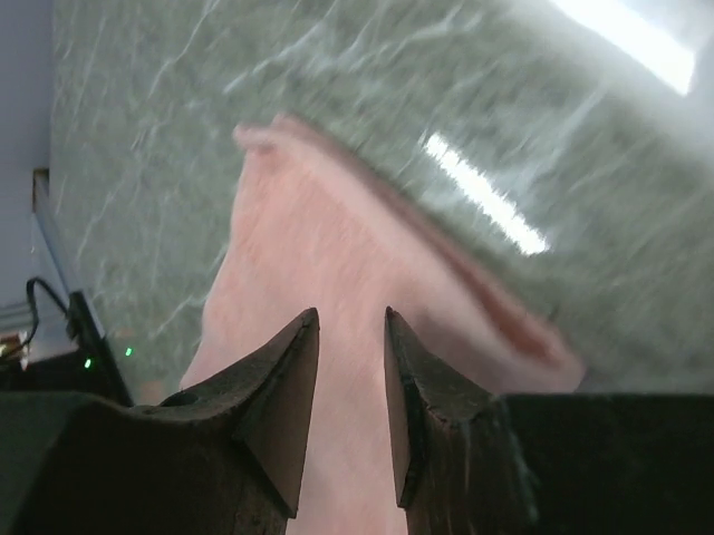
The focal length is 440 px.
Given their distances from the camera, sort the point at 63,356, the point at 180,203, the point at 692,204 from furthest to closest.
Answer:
the point at 63,356 > the point at 180,203 > the point at 692,204

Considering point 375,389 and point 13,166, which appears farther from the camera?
point 13,166

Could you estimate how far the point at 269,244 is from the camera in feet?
0.707

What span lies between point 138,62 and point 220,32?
11.4 centimetres

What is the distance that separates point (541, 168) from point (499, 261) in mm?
31

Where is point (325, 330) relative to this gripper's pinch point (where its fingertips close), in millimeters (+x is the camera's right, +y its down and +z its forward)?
(-13, 10, 44)

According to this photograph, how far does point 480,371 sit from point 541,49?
9.7 centimetres

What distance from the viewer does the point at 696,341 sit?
0.107 metres

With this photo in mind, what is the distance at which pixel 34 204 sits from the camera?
62.1 centimetres

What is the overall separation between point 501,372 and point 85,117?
0.445 meters

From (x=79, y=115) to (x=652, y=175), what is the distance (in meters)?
0.484

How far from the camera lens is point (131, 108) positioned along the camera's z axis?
328 millimetres

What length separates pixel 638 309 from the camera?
0.376 feet

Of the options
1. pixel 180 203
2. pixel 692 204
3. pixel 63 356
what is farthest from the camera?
pixel 63 356

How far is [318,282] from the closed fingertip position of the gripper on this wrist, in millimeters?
49

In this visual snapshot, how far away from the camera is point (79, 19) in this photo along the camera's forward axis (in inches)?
14.77

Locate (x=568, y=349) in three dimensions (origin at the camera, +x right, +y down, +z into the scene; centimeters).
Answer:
(6.0, 2.5, 12.9)

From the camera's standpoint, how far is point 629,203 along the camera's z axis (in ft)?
0.367

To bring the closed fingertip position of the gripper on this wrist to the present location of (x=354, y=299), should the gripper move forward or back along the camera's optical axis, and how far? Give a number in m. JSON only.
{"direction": "forward", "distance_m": 0.030}

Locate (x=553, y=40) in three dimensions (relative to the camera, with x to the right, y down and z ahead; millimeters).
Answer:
(51, -61, 118)

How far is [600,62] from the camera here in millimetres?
111

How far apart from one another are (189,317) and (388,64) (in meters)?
0.239

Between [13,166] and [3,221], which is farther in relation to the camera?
[3,221]

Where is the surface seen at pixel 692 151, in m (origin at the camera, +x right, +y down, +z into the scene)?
(0.076, -0.027, 0.101)

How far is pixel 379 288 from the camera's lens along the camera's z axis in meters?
0.169

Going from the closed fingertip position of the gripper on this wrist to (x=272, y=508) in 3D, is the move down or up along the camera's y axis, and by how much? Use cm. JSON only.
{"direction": "down", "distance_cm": 2.7}

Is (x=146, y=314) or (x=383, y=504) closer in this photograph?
(x=383, y=504)
